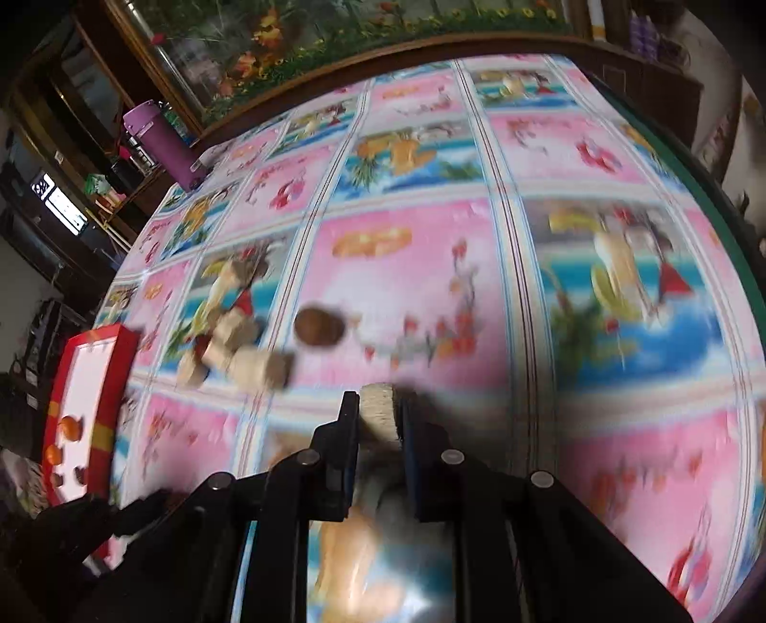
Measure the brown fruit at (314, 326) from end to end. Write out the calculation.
True size ≈ 2.7 cm
Edges: (295, 318), (341, 338)
Size in the image = sqrt((341 - 295)^2 + (338 - 318)^2) = 50 px
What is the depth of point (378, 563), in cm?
9.5
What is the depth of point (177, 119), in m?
0.90
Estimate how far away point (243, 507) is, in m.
0.06
